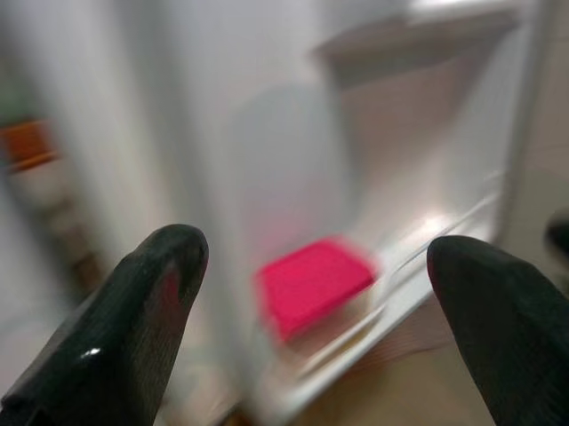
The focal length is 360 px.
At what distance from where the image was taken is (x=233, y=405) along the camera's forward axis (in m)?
0.27

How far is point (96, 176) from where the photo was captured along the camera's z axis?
0.597ft

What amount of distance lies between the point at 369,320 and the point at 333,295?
0.186 feet

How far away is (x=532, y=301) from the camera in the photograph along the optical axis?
0.07 meters

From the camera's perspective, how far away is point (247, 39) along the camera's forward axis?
21.3 centimetres

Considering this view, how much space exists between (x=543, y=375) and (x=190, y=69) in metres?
0.20

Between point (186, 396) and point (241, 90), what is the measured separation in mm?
220

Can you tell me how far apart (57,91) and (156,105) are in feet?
0.14

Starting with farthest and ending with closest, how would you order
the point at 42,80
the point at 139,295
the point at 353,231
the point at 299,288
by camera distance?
the point at 353,231
the point at 299,288
the point at 42,80
the point at 139,295

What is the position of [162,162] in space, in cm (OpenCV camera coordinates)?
(-6.5, -2.6, 18.7)

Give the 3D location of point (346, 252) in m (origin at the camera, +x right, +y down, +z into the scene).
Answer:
(0.045, 0.031, 0.279)

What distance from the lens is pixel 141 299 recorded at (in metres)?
0.06

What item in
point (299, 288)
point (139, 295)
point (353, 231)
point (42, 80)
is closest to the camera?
point (139, 295)

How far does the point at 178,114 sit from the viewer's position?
0.19 m

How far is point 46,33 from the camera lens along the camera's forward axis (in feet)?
0.49

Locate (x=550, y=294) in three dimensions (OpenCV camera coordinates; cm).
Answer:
(4.9, 1.5, 6.7)

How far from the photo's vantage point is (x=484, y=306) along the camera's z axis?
77 millimetres

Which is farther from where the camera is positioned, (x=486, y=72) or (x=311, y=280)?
(x=486, y=72)

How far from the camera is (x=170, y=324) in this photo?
0.253 feet

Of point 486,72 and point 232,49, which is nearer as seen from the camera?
point 232,49

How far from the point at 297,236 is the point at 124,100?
0.536 feet

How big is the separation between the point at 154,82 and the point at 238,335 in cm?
15.7
